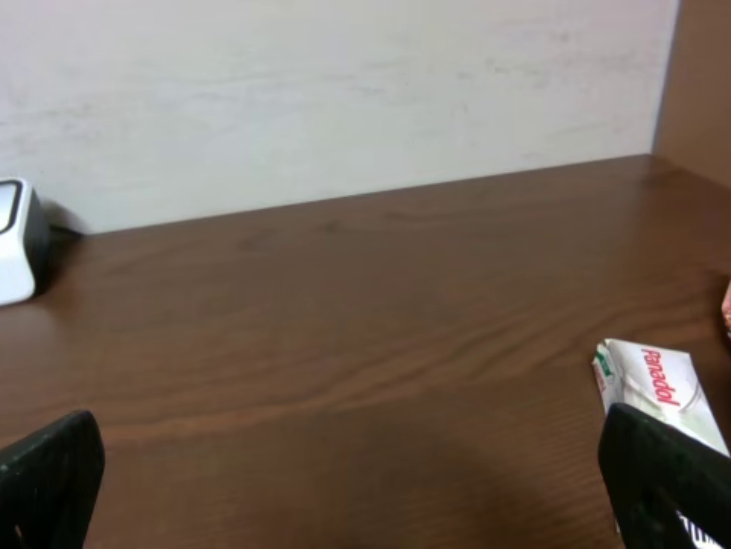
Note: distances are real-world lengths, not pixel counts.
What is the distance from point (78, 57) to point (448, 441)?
48.5cm

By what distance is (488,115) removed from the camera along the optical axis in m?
0.61

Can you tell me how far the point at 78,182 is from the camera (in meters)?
0.53

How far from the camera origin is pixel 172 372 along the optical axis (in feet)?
1.19

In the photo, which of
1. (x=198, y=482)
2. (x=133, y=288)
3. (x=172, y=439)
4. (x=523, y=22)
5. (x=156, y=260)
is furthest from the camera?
(x=523, y=22)

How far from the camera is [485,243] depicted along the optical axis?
50.2 centimetres

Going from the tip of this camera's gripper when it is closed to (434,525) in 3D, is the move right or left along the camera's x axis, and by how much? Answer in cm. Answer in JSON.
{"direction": "right", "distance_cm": 4.0}

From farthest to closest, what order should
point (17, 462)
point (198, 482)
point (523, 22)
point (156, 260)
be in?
1. point (523, 22)
2. point (156, 260)
3. point (198, 482)
4. point (17, 462)

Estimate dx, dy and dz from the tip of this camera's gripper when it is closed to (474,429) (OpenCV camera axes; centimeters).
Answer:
(7.1, 6.0, 21.1)

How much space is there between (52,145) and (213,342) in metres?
0.30

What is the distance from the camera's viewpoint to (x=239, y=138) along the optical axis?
0.54 meters

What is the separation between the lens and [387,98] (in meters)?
0.57

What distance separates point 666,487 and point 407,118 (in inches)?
21.82

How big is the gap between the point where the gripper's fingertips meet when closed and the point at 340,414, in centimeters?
23.4

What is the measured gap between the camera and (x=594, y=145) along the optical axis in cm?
66.5

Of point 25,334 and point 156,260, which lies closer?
point 25,334

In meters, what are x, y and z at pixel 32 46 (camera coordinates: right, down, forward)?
(-0.319, -0.219, 0.455)

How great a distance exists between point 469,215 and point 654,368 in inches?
11.35

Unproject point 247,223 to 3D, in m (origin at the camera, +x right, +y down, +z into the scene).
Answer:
(-0.137, -0.059, 0.570)

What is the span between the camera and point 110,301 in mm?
444

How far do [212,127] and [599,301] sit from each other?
41.8cm

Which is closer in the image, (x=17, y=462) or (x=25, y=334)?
(x=17, y=462)

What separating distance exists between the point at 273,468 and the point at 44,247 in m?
0.39

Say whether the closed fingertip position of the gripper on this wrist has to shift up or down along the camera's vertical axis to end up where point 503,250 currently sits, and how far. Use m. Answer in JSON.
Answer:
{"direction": "up", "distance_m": 0.058}

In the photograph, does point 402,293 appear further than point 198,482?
Yes

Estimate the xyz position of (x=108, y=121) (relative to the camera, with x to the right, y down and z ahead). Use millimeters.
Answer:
(-269, -160, 503)

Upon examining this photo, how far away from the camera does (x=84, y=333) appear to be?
40.5 centimetres
